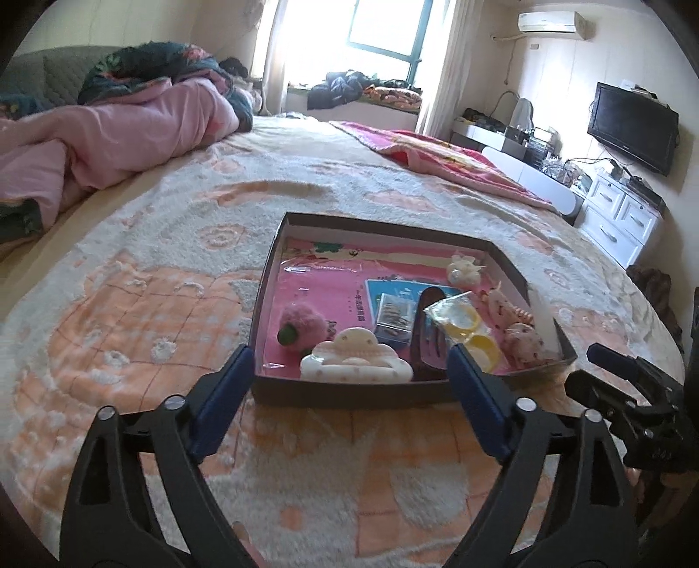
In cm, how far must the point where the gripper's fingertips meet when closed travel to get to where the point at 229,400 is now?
6.5

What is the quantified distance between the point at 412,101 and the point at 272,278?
291.0cm

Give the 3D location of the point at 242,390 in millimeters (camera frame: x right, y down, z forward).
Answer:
(-42, 45, 95)

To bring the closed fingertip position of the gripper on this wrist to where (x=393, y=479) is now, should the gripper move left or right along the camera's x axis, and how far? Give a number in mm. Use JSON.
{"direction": "right", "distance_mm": 29}

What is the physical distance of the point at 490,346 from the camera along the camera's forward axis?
7.83 inches

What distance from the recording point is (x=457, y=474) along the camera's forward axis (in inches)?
5.37

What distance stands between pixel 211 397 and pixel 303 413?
0.351ft

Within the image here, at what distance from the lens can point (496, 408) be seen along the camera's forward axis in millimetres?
65

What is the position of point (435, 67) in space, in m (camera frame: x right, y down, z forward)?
(0.907, -2.188, 2.055)

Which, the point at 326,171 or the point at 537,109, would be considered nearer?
the point at 326,171

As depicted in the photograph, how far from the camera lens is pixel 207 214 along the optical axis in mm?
358

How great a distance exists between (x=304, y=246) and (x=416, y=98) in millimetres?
2859

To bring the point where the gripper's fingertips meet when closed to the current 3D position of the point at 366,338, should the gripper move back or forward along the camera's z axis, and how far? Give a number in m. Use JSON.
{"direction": "forward", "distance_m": 0.056}

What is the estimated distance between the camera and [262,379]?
0.466 feet

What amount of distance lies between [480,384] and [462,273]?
0.249 meters

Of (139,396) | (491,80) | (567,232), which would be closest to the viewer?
(139,396)

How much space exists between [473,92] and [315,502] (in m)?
3.384

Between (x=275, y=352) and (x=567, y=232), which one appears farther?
(x=567, y=232)

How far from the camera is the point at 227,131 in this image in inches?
29.81

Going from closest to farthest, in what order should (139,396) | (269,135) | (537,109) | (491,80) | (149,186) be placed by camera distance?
(139,396), (149,186), (269,135), (537,109), (491,80)

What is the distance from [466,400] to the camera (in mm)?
78

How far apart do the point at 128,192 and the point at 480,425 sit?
0.605 meters

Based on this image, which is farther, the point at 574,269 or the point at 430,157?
the point at 430,157

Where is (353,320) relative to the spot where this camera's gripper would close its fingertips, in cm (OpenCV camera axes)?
(0.4, 0.3, 11.1)

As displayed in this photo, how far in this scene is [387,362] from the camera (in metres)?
0.178

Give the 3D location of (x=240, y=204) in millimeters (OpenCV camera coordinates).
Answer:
(-175, -120, 400)

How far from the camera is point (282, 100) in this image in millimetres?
2055
